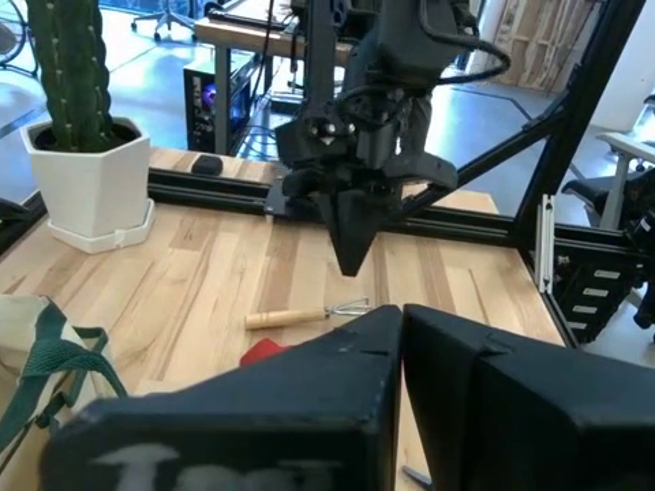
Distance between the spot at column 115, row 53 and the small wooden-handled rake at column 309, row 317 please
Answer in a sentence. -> I'd say 4028 millimeters.
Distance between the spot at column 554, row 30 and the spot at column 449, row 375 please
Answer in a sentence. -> I'd say 5261 millimeters.
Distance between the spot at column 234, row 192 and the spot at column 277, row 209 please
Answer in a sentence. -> I'd say 92 millimeters.
